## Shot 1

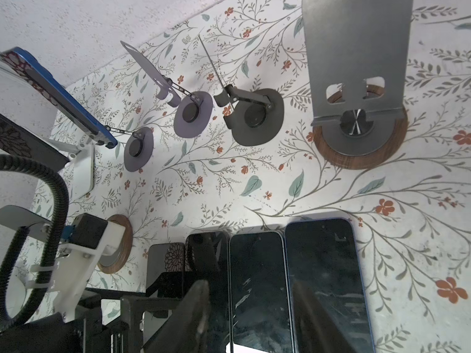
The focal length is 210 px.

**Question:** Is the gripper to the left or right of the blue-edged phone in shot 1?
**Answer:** Right

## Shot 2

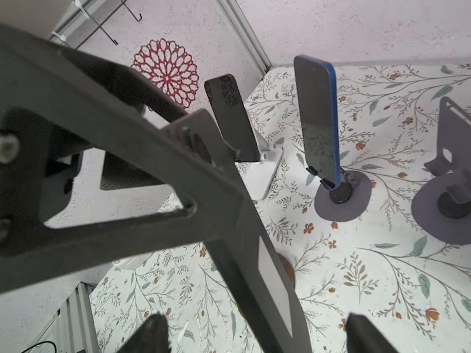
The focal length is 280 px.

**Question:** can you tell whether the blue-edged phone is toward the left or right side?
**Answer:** Right

